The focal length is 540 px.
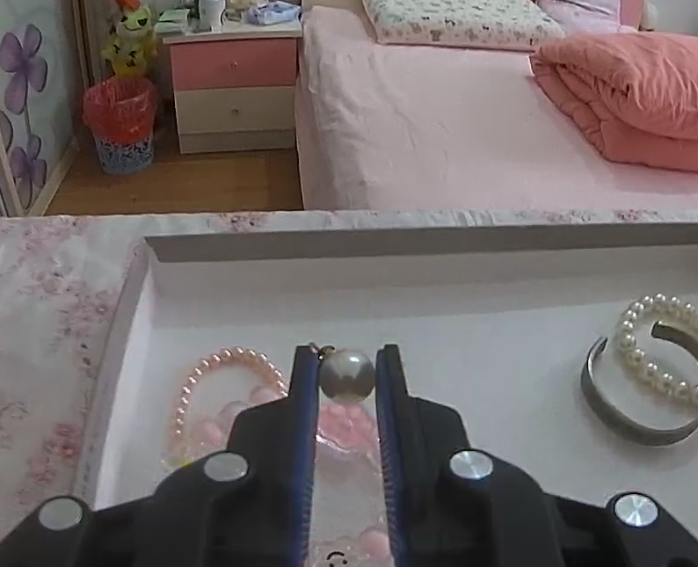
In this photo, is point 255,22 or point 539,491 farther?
point 255,22

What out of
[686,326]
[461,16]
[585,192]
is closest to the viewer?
[686,326]

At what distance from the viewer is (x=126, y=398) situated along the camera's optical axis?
7.56 inches

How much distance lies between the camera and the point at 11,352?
217 millimetres

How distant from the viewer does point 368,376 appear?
123mm

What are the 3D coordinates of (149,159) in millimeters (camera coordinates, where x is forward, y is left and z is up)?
(1780, 707, 427)

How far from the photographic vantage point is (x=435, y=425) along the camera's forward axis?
0.094 m

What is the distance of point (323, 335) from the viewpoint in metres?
0.239

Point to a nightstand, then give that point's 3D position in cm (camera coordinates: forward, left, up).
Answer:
(232, 80), at (170.1, 39.5, 67.9)

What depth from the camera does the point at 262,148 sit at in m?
1.881

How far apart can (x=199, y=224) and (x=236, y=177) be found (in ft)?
4.998

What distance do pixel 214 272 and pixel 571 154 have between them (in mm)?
1032

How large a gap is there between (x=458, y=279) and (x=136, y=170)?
1734 mm

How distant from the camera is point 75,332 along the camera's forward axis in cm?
23.2

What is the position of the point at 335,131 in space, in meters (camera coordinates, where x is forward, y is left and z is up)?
(1.127, 0.029, 0.325)

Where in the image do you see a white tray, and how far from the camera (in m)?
[524, 304], 0.257 m

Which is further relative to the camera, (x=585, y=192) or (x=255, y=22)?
(x=255, y=22)

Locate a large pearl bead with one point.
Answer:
(349, 372)

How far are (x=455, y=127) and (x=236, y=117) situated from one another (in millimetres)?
937

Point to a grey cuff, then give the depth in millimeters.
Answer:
(600, 403), 206 millimeters

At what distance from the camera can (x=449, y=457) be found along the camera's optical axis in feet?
0.270

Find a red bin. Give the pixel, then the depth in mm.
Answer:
[119,120], 1609 mm

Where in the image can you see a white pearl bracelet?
(677, 354)
